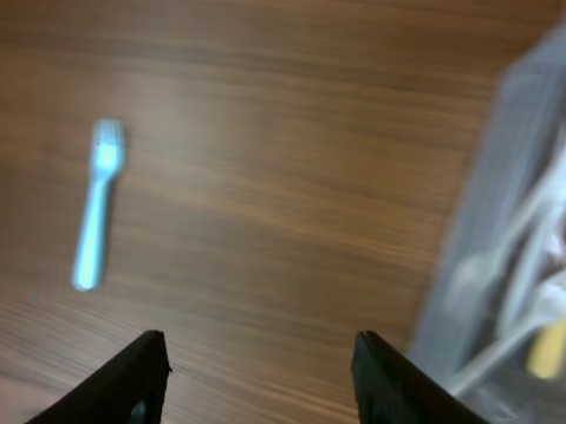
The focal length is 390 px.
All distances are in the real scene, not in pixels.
The Euclidean distance from the spot at pixel column 36, row 379 to the spot at pixel column 446, row 213 measures 41 cm.
From where the picture was taken, the spot at pixel column 376, row 128 is about 32 cm away.
A straight line from the spot at pixel column 197, row 266 to the spot at pixel column 144, row 353 would be 27 cm long.
The camera is separated from the spot at pixel column 144, row 353 by 8 cm.
